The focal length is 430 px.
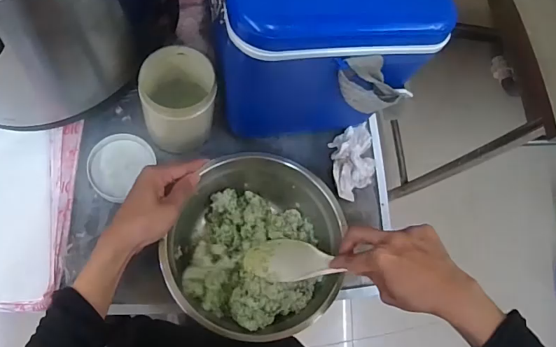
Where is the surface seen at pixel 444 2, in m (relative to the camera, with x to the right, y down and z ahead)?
(0.167, -0.159, 0.373)

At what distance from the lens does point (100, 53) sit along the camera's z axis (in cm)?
47.2

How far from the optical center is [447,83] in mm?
1671

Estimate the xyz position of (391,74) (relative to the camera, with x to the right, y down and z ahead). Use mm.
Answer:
(117, -97, 418)

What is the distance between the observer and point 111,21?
1.434 feet

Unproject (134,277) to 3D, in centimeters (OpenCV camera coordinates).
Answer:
(-18.0, 13.6, 52.2)

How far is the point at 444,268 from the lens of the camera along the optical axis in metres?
0.381

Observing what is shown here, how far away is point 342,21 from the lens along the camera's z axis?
360mm

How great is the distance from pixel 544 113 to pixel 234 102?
2.077 feet

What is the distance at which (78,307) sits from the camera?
0.369 metres

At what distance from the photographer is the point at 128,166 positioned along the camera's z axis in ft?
1.779

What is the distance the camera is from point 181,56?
495 millimetres

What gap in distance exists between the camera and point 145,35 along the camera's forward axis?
1.622 ft
